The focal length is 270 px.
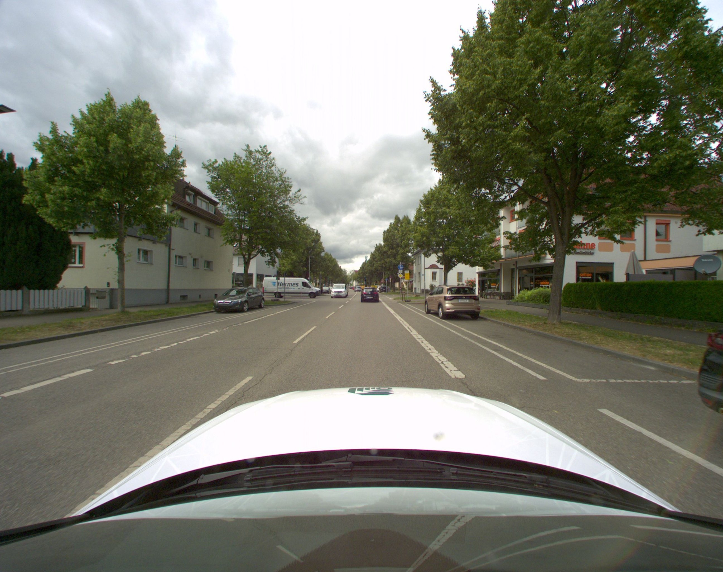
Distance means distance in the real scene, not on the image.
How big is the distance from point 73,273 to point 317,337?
1649 centimetres

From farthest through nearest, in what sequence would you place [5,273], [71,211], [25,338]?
[5,273] > [71,211] > [25,338]

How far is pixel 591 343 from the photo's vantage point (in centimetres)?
687

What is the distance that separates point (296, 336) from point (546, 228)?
1072 cm

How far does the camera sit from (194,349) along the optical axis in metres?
6.43

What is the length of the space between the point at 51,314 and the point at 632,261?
31.7 m

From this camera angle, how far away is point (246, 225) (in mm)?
18921

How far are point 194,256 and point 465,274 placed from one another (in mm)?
41852

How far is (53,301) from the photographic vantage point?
12.2m

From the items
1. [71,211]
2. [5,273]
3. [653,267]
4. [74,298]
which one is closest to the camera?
[71,211]

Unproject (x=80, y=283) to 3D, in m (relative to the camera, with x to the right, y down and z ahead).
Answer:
(-15.86, -0.03, 14.98)

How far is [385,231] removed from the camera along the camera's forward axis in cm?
5047

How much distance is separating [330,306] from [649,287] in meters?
16.7

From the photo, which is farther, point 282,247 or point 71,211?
point 282,247

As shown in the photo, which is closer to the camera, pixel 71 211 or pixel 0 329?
pixel 0 329

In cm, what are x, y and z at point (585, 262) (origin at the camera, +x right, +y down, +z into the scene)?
(1613, -162, 1996)

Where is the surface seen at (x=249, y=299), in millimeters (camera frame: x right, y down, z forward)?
(-7183, 937, 16643)

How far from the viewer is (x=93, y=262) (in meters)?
15.0

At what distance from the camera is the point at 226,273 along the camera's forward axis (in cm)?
2660

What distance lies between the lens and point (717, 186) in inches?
291

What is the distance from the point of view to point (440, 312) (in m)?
12.5

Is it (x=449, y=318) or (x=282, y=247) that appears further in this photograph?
(x=282, y=247)

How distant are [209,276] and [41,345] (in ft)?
57.4
